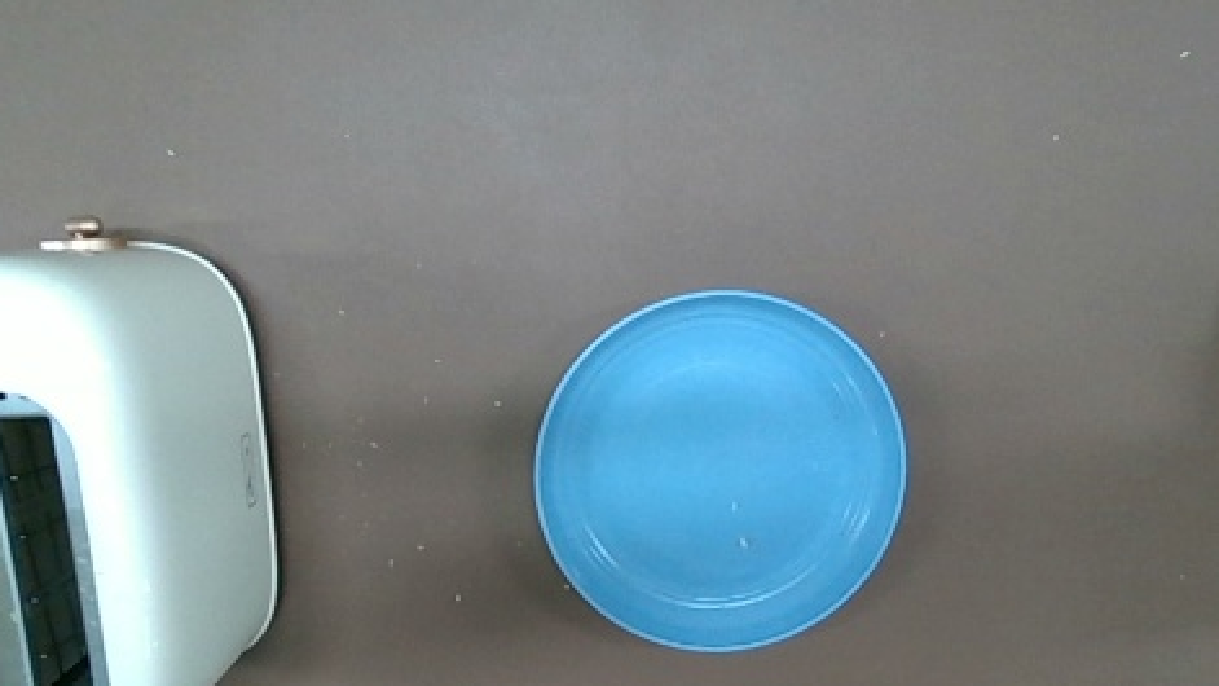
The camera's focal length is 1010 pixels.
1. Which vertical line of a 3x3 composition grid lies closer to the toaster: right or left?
left
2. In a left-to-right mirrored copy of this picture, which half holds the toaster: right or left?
right
